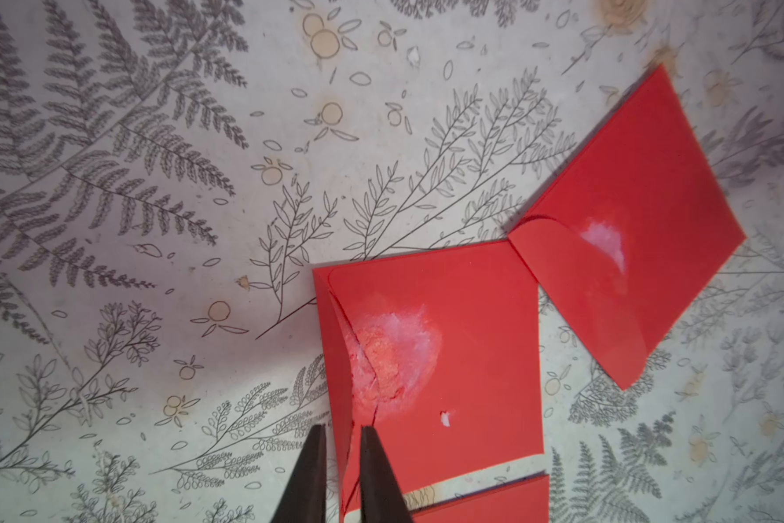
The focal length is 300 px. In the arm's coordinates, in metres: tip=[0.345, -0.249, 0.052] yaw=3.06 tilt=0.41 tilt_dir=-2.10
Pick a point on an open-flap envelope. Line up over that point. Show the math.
Open-flap envelope: at (430, 320)
Where the gripper would land: (336, 382)
Offset right in the picture ≈ 0.043 m
Offset up in the picture ≈ 0.024 m
Picture right, in the arm's axes = (cos(yaw), sin(yaw)) = (cos(3.06), sin(3.06)) = (-0.997, 0.082)
Picture up, in the arm's axes = (-sin(yaw), cos(yaw)) = (-0.082, -0.997)
Move = offset right · picture right + offset up · picture up = 0.043 · (-0.997, 0.082) + 0.024 · (-0.082, -0.997) = (-0.045, -0.020) m
Goal = tip + move = (0.345, -0.249) + (-0.045, -0.020) = (0.300, -0.269) m
Distance to move = √((-0.045)² + (-0.020)²) = 0.049 m
Already lined up (within 0.02 m)? 0.049 ≥ 0.02, so no
